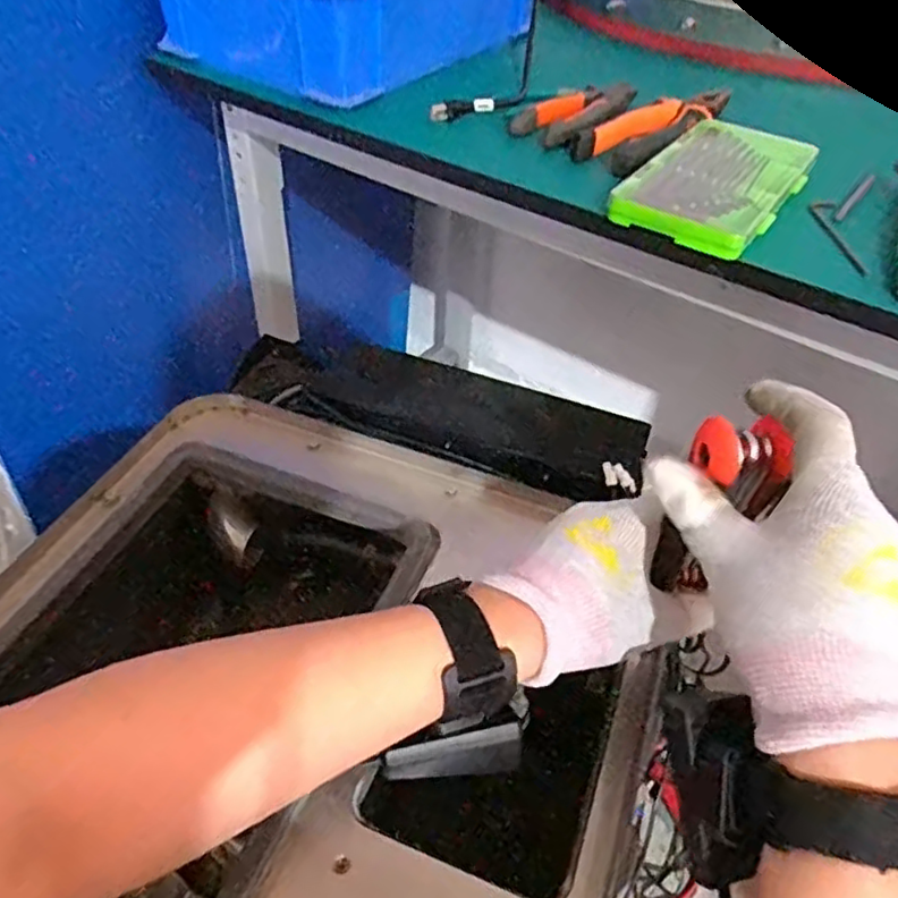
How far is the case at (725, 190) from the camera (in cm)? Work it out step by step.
Edge pixels: (607, 216), (817, 149)
True size across the line of sight ≈ 16.5 cm
Size in pixels = √((817 - 607)² + (216 - 149)²) = 220 px
Focal length ≈ 730 px
Depth = focal length × true size / size in pixels = 730 × 16.5 / 220 = 54.8 cm
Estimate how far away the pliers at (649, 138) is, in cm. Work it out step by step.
Edge pixels: (573, 162), (729, 91)
True size across the line of sight ≈ 14.6 cm
Size in pixels = √((729 - 573)² + (162 - 91)²) = 171 px
Depth = focal length × true size / size in pixels = 730 × 14.6 / 171 = 62.3 cm
